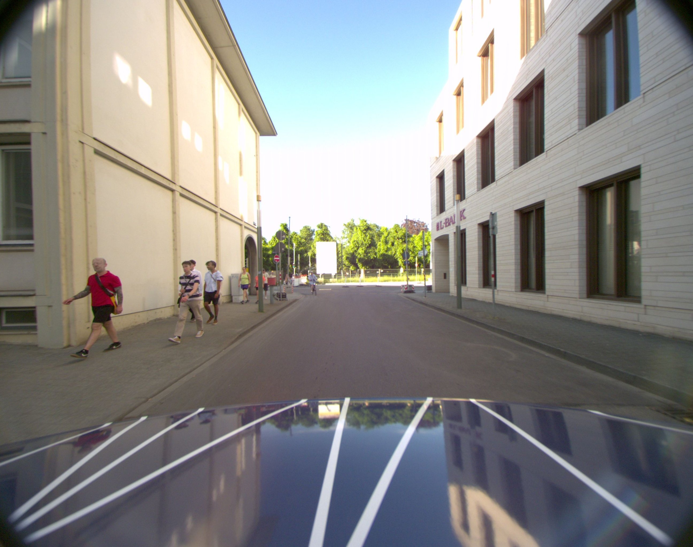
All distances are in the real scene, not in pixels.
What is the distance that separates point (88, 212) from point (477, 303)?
43.9 ft

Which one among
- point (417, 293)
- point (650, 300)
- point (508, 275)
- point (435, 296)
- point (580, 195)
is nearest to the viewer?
point (650, 300)

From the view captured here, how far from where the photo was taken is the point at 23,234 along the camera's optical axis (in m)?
4.87

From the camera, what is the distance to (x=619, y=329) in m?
5.66

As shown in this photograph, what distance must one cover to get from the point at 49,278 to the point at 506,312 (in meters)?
12.6

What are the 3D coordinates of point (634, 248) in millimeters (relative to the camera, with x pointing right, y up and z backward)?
(6810, 663, -5786)

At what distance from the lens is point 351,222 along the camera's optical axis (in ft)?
236

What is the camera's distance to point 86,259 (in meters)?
5.08

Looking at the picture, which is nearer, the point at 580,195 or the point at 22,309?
the point at 22,309

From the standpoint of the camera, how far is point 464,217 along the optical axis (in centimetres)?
1252

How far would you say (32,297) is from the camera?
4.80 metres

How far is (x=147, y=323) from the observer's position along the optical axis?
6831 millimetres

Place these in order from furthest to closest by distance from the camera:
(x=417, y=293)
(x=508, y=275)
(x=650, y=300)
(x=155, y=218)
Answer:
(x=417, y=293), (x=508, y=275), (x=155, y=218), (x=650, y=300)

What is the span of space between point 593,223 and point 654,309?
254 centimetres

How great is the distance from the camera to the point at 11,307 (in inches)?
181

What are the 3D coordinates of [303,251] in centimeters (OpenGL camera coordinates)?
(-899, 510, -4944)

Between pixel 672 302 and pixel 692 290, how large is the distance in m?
0.37

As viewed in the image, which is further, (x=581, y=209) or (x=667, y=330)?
(x=581, y=209)

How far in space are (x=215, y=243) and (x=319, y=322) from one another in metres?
6.05

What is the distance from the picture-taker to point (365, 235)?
1637 inches

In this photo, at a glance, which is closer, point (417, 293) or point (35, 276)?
point (35, 276)

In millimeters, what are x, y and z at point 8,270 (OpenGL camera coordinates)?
(-6704, 118, -4813)

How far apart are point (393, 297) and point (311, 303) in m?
5.49
